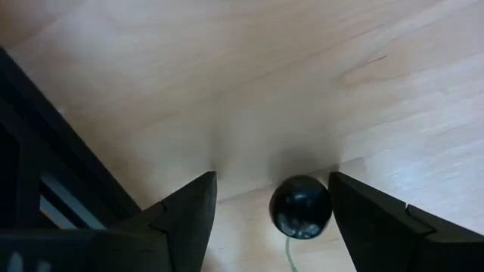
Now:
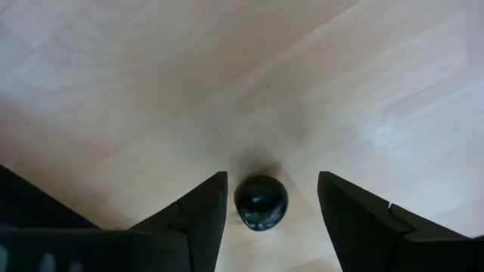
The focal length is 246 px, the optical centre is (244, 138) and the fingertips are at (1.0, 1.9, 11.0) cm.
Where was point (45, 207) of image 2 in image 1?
[86, 163]
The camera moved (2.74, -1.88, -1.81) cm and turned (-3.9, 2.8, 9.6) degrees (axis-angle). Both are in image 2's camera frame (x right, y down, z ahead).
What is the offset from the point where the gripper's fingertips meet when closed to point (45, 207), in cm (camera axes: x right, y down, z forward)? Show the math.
In image 1: (86, 163)
Lens distortion: small
Without the rotation = (86, 163) rotated by (3.9, -2.8, -9.6) degrees = (75, 174)
Parallax in y = 174 - 207 = -33 px
Pixels from centre = 174 - 138 = 36 px
Depth = (focal length * move down - pixels from centre * move ahead) / parallax = (246 * (-1.88) - 36 * (-1.81)) / (-33) = (-462.48 - (-65.16)) / (-33) = -397.32 / (-33) = 12.0 cm
Right of the camera = (x - centre x) * depth / focal length = (45 - 244) * 12.0 / 246 = -9.7 cm
Down from the camera = (y - centre y) * depth / focal length = (207 - 138) * 12.0 / 246 = 3.4 cm
From the fingertips = (right, down, depth) - fingertips = (-9.7, 3.4, 12.0) - (1.0, 1.9, 11.0) = (-10.7, 1.5, 1.0) cm
Would the fingertips close on that exact spot? no
